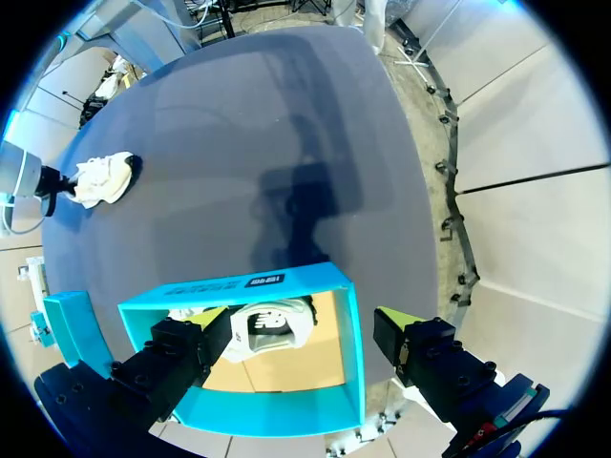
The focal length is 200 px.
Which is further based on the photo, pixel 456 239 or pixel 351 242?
pixel 456 239

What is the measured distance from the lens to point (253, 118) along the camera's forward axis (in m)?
0.351

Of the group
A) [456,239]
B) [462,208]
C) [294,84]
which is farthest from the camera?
[456,239]

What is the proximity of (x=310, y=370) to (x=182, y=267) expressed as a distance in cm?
34.3

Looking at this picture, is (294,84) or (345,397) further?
(294,84)

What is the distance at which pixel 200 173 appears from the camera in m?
0.350

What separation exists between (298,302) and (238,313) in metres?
0.090

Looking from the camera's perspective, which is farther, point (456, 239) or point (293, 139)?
point (456, 239)

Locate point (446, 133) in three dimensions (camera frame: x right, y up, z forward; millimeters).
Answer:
(1136, 803, 1167)

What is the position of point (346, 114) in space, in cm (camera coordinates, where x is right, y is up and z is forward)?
(8.6, 24.3, 35.7)

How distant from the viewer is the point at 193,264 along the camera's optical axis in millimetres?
353

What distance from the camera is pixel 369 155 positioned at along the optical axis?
36.0cm

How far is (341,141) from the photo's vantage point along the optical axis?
1.173 feet

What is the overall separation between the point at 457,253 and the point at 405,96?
4.124ft

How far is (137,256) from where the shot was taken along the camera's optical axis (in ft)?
1.142

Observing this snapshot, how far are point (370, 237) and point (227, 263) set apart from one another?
271mm

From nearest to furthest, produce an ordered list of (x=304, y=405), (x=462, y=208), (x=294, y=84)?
(x=304, y=405), (x=294, y=84), (x=462, y=208)

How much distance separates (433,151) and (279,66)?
131.1 cm

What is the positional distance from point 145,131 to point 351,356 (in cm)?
65.3

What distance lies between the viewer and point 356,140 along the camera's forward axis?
359 mm

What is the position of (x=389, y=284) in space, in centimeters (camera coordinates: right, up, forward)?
(17.0, -10.2, 36.6)

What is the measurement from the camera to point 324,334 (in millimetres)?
360

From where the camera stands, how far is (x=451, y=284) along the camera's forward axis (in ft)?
3.902
